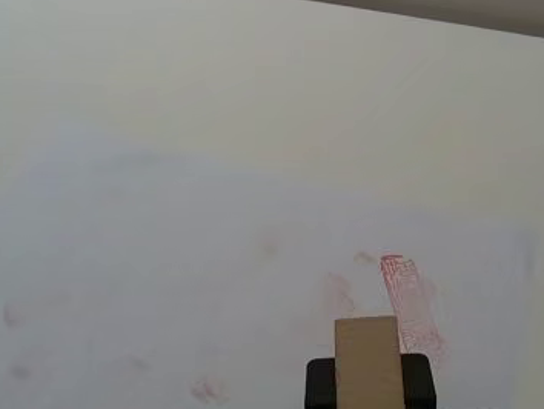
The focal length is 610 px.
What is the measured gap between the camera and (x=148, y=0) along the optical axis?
378 millimetres

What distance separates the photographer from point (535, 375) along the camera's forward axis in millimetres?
196

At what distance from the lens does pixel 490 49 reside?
0.317 meters

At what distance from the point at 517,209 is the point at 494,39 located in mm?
124

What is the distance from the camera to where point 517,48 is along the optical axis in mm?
316

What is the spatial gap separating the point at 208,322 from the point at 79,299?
0.167 feet

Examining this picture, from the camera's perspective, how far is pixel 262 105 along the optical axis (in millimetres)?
303

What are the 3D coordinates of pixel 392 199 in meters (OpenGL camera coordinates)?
(0.051, 0.002, -0.254)

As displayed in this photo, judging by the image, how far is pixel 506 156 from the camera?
0.265 meters

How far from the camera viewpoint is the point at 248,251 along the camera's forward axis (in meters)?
0.243

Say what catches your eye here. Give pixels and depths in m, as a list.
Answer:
- white sheet (171, 269): 0.241 m
- small tan wooden block (369, 397): 0.153 m

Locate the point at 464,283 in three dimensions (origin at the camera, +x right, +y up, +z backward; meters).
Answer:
(0.073, -0.030, -0.223)

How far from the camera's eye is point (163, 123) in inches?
11.81

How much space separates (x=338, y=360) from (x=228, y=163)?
0.136 metres

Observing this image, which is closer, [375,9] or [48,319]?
[48,319]

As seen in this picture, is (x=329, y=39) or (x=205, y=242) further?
(x=329, y=39)

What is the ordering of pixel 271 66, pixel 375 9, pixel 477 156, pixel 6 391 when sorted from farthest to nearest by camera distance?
pixel 375 9 > pixel 271 66 > pixel 477 156 > pixel 6 391

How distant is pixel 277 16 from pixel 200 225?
0.516ft
